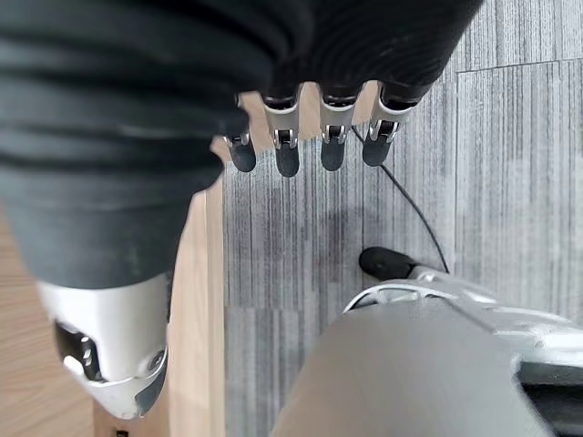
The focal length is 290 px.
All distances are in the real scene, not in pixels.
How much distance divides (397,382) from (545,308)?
634mm

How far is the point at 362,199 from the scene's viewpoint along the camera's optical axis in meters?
0.626

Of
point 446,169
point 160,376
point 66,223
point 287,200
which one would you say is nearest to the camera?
point 66,223

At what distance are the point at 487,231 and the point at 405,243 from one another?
14.7 centimetres

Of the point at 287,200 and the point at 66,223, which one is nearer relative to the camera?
the point at 66,223

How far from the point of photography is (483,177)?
560 millimetres

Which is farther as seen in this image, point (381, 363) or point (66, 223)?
point (381, 363)

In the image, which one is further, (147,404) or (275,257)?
(275,257)

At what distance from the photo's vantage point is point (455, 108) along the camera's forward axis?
57.2cm

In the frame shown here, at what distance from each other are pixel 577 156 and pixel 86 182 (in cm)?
75.6

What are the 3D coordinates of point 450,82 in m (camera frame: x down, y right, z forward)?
(-0.295, 0.346, 0.574)

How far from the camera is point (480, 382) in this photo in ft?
0.313

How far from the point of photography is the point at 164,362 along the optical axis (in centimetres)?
9.4

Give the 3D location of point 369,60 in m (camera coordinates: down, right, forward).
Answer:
(-0.042, 0.023, 0.071)

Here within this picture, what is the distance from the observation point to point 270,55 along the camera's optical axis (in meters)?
0.061

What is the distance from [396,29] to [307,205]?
601 millimetres

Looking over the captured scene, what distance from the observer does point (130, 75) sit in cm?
4.6

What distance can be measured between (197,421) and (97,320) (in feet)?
2.462

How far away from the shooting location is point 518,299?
544 mm

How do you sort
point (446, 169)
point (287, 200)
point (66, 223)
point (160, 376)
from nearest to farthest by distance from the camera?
point (66, 223) < point (160, 376) < point (446, 169) < point (287, 200)

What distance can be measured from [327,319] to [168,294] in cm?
61.5

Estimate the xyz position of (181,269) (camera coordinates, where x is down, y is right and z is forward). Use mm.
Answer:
(90, -219, 675)

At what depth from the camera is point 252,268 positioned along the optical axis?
703 millimetres
